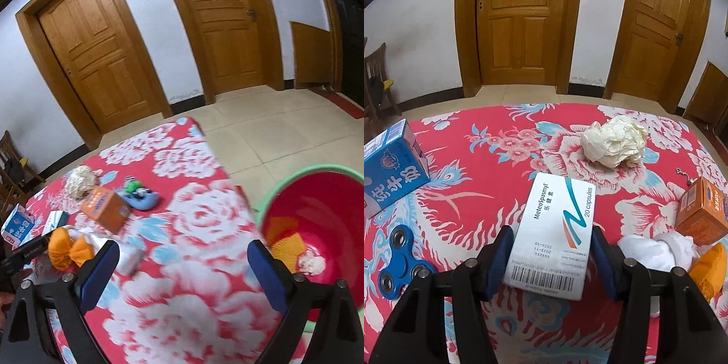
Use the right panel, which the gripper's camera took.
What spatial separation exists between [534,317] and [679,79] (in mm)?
2243

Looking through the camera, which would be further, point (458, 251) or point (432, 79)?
point (432, 79)

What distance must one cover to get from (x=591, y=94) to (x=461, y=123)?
1.56 metres

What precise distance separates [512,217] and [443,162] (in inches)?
4.23

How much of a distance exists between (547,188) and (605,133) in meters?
0.07

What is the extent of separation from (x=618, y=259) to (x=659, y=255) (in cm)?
3.3

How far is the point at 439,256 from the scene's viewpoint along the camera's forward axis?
0.11 meters

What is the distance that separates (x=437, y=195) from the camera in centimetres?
14.3

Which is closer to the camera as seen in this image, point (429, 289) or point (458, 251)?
point (429, 289)

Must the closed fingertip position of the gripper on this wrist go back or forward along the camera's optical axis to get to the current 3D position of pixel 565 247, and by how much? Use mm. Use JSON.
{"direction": "back", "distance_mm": 27}

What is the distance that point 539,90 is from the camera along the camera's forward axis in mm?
1474

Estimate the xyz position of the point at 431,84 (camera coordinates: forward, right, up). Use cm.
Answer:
(122.0, -114.9, 96.6)

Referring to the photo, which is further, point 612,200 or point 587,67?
point 587,67

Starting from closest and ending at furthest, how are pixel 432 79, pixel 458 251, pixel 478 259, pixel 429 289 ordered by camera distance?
pixel 429 289 → pixel 478 259 → pixel 458 251 → pixel 432 79

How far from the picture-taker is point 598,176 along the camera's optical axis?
165 millimetres

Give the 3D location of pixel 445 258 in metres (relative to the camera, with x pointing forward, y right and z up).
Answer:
(0.110, -0.080, -0.060)

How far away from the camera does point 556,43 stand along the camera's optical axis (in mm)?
1180

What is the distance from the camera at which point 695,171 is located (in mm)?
181

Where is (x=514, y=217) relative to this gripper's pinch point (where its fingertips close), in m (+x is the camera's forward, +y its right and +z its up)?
(0.006, -0.030, 0.009)

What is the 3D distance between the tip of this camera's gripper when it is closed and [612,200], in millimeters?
62

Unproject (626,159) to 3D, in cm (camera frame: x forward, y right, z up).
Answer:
(15.7, 8.0, 2.3)

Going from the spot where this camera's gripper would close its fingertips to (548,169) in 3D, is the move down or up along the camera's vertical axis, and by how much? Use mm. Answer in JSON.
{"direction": "up", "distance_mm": 49}

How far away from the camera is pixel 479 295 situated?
0.200 ft

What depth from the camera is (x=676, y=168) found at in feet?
0.59

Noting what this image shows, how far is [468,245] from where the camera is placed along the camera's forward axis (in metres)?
0.12

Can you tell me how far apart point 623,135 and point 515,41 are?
169.4 centimetres

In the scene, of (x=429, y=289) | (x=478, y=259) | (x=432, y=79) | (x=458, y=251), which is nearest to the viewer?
(x=429, y=289)
